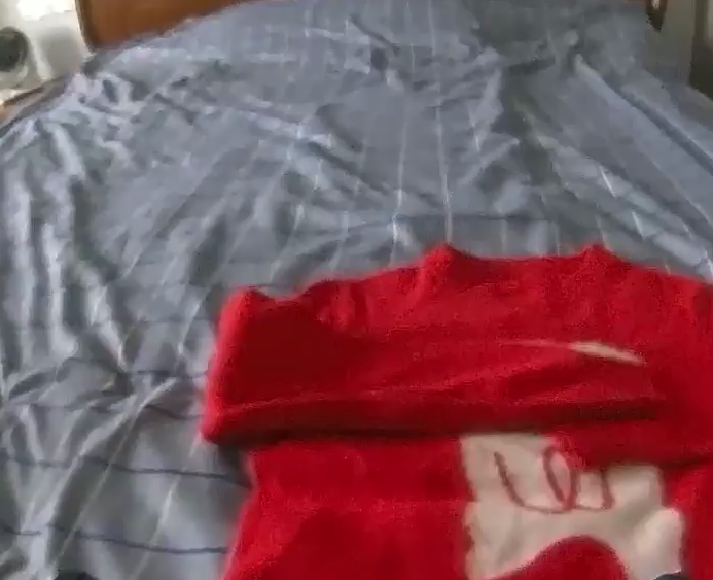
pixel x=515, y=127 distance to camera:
82.4 centimetres
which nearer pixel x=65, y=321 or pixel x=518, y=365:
Pixel x=518, y=365
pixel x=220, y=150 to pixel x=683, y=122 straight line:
65.6 centimetres
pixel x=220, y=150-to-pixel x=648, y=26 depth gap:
59.9 centimetres
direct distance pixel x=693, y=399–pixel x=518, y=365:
11.6 centimetres
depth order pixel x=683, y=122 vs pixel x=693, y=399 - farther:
Pixel x=683, y=122
